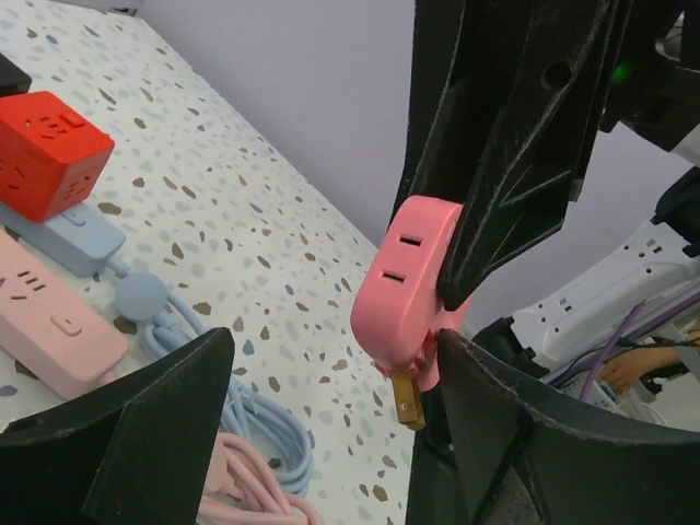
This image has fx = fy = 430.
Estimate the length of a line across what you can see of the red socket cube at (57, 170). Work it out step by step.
Physical size ≈ 8.5 cm
Endpoints: (57, 96), (57, 213)
Size in the image = 213 - 96 = 117 px
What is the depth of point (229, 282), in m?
0.449
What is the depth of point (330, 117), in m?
0.754
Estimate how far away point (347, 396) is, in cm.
46.4
